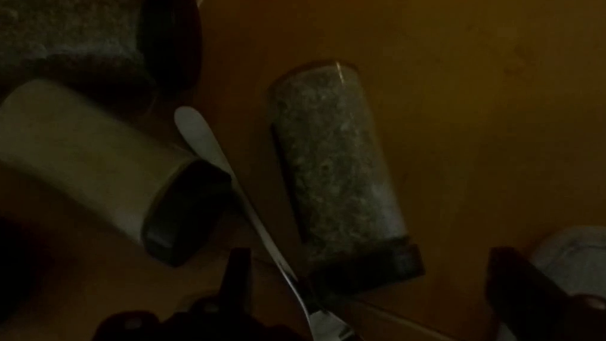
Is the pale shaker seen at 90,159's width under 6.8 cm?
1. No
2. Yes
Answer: 2. Yes
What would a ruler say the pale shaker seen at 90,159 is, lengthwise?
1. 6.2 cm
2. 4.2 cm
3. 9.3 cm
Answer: 3. 9.3 cm
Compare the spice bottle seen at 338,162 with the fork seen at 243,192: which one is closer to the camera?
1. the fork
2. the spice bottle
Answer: 2. the spice bottle
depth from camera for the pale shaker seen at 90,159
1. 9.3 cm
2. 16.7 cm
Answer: 2. 16.7 cm
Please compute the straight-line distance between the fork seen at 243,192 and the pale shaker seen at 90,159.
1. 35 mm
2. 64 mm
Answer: 2. 64 mm
